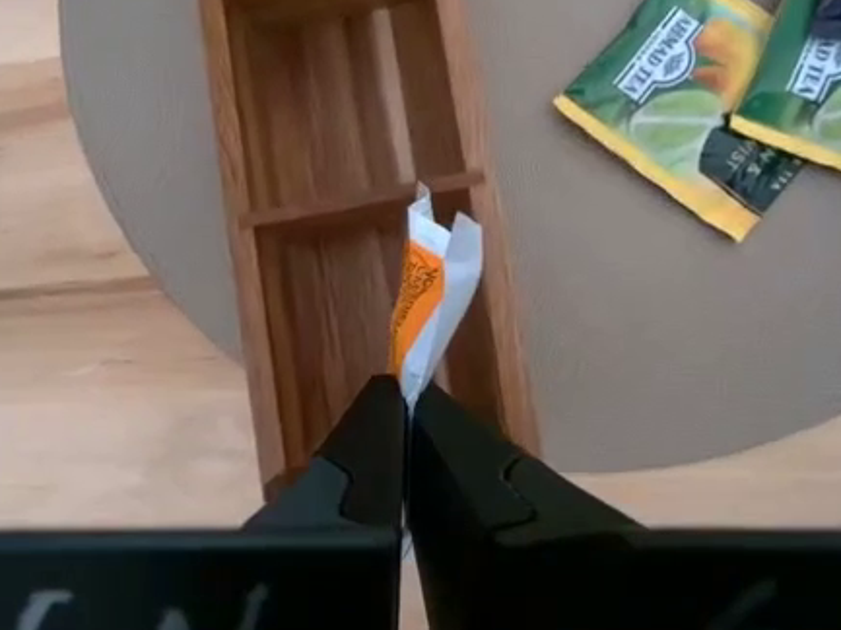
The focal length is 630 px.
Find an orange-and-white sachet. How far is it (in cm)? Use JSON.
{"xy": [428, 294], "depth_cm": 10.4}
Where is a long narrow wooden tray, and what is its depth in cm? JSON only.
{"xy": [340, 177], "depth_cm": 22.2}
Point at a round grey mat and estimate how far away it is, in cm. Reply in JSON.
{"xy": [651, 314], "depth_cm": 21.0}
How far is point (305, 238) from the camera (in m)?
0.211
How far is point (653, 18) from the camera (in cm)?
20.6
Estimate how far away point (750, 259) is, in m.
0.206
